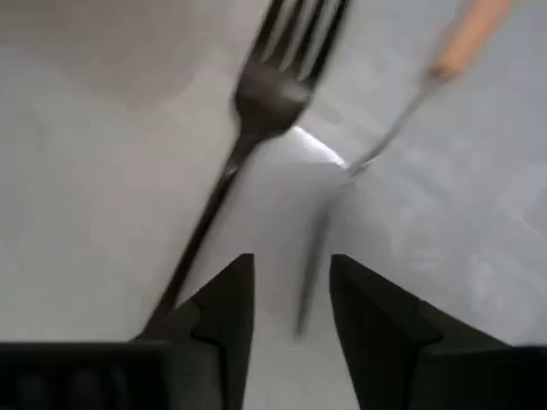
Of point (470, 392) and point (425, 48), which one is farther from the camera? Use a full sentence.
As for point (425, 48) and point (470, 392), the farther away is point (425, 48).

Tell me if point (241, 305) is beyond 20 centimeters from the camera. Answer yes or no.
no

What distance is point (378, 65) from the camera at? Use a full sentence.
The distance between the camera and point (378, 65) comes out to 11.8 centimeters.

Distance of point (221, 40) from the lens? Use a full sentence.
The camera depth at point (221, 40) is 12.4 centimeters.

